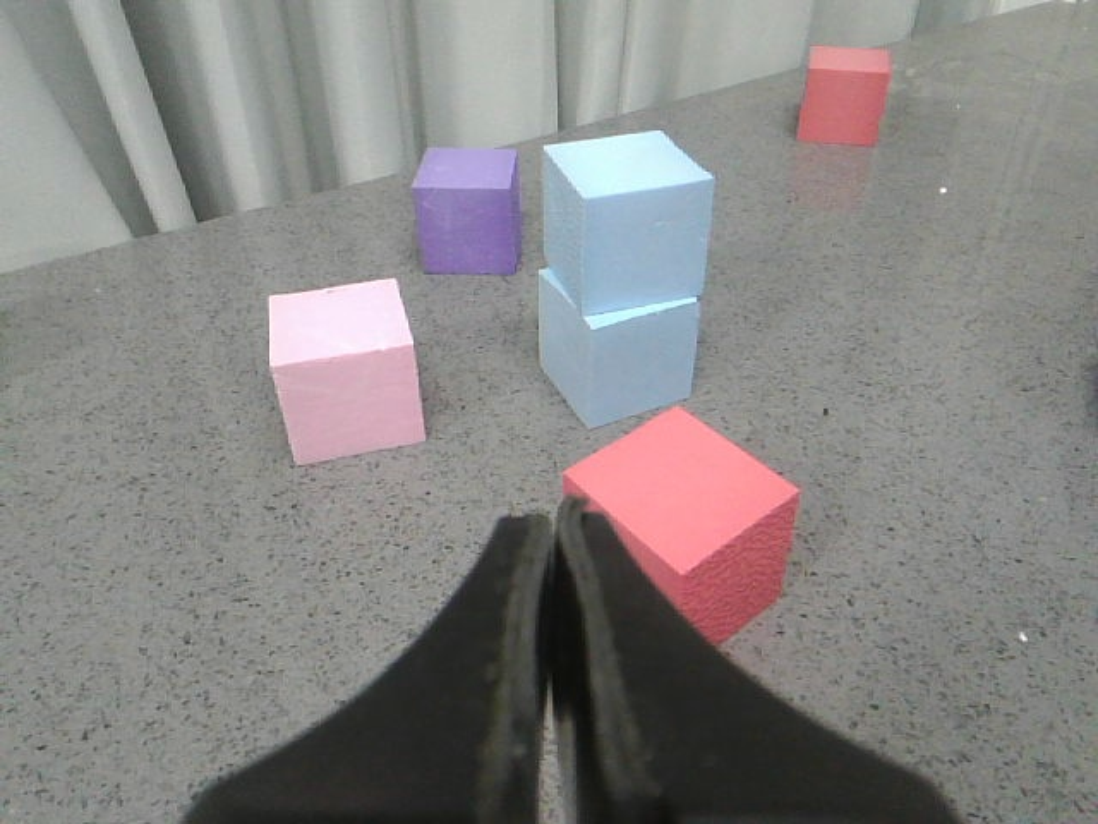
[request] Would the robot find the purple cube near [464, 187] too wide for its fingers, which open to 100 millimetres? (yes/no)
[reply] no
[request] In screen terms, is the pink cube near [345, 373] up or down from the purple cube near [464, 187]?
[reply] down
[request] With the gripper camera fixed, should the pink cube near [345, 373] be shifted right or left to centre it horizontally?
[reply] right
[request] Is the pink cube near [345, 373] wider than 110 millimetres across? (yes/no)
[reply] no
